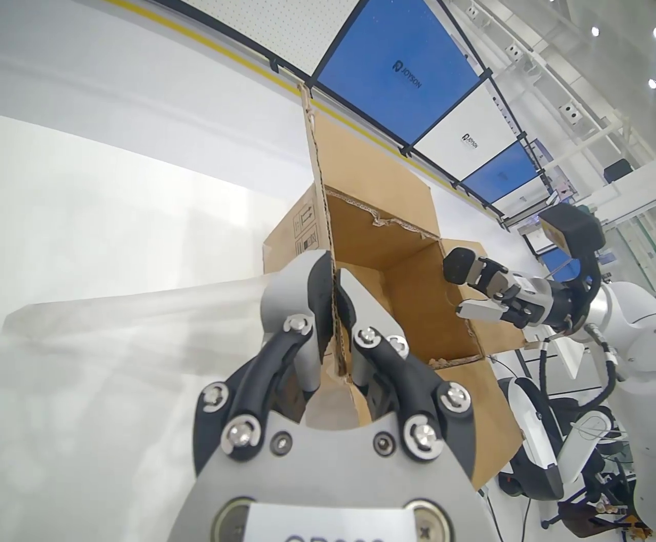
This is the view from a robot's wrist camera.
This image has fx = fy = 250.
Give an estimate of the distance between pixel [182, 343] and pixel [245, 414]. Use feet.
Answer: 0.9
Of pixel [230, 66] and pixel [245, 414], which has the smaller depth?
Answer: pixel [245, 414]
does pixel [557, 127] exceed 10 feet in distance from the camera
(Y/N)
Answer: Y
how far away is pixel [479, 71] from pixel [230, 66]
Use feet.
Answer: 7.5
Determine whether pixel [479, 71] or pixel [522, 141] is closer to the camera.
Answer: pixel [479, 71]
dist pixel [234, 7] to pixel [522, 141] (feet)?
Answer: 12.1
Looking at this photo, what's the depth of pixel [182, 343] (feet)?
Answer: 0.9
